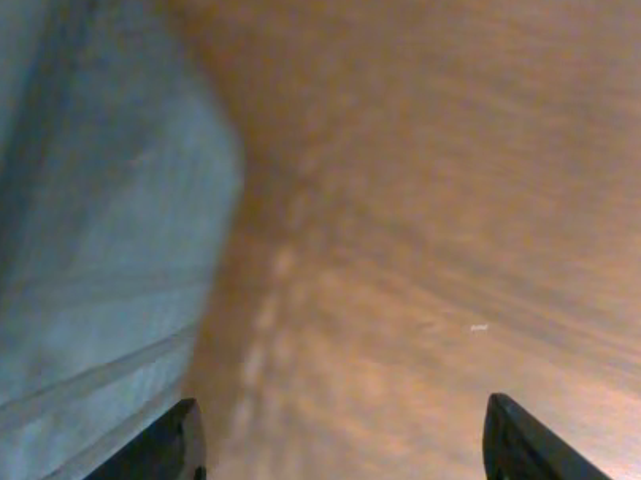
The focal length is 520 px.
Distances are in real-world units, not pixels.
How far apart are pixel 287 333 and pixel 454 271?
0.407 ft

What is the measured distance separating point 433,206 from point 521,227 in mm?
61

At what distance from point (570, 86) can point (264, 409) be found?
1.019ft

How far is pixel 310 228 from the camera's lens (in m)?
0.367

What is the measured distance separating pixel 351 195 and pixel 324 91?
0.079 m

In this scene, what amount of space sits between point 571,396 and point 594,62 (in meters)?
0.229

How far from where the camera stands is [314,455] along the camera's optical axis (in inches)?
14.05

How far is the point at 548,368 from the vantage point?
0.338m

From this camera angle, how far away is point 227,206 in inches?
14.72

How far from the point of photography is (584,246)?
1.112 ft

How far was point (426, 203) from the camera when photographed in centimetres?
35.6

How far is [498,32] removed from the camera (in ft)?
1.168

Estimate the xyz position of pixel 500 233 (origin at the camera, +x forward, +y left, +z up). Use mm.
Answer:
(348, -124, 4)

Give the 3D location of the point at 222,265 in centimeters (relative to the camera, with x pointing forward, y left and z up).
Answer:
(37.4, 6.9, -1.8)

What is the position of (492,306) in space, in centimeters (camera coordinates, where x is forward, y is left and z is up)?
(34.5, -11.8, -4.5)

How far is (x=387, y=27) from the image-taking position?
368mm

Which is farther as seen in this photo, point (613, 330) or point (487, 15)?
point (487, 15)

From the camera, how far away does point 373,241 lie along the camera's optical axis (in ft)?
1.180

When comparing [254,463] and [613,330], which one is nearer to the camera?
[613,330]

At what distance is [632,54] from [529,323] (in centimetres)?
19.9
